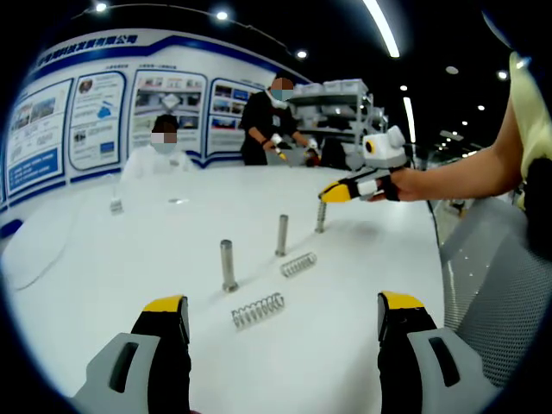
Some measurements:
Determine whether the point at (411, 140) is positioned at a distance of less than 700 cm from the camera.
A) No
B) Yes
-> B
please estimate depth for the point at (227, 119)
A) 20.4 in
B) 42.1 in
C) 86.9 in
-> C
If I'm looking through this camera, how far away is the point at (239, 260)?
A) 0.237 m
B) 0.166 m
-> A
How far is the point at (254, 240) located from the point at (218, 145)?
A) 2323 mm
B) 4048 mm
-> A
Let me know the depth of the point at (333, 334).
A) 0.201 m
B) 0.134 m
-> B
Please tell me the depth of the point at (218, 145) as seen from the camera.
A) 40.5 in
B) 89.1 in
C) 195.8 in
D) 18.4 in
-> B
